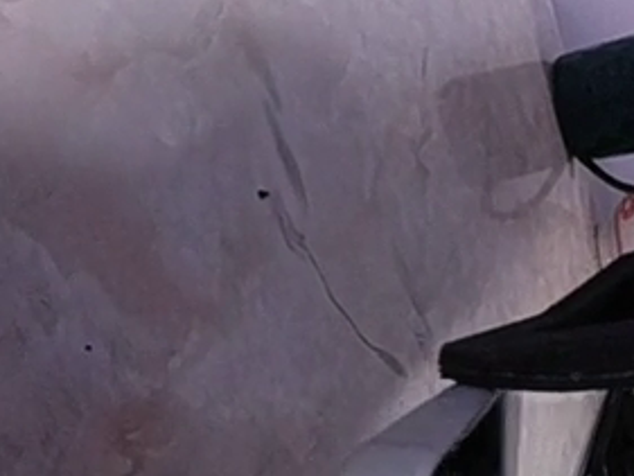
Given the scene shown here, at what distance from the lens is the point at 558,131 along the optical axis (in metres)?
0.552

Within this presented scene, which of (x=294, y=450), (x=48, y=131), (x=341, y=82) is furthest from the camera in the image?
(x=341, y=82)

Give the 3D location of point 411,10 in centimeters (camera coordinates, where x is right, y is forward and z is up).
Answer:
(3.9, 32.6, 9.6)

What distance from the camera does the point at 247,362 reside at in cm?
18.7

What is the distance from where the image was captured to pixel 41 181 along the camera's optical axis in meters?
0.142

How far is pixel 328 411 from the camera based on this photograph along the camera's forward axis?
0.216m

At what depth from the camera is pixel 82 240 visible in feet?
0.488

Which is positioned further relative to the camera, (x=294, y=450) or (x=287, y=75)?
(x=287, y=75)

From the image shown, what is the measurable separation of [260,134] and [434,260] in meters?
0.112

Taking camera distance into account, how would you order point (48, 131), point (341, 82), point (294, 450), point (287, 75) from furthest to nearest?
point (341, 82) → point (287, 75) → point (294, 450) → point (48, 131)

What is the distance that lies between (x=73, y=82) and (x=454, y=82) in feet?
0.774

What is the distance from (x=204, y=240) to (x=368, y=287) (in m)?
0.080

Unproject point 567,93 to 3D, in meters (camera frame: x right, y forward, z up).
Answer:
(0.179, 0.547, 0.104)

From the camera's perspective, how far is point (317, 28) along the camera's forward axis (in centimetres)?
24.7

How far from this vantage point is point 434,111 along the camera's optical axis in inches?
12.84

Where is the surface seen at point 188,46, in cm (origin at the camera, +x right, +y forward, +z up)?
(-3.1, 18.8, 4.6)

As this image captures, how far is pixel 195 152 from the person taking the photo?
18.4 centimetres

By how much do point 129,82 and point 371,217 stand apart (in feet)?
0.368

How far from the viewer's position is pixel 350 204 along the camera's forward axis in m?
0.248

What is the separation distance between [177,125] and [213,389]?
0.060 m

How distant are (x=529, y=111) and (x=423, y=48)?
175 millimetres

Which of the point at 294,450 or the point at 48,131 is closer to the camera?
the point at 48,131
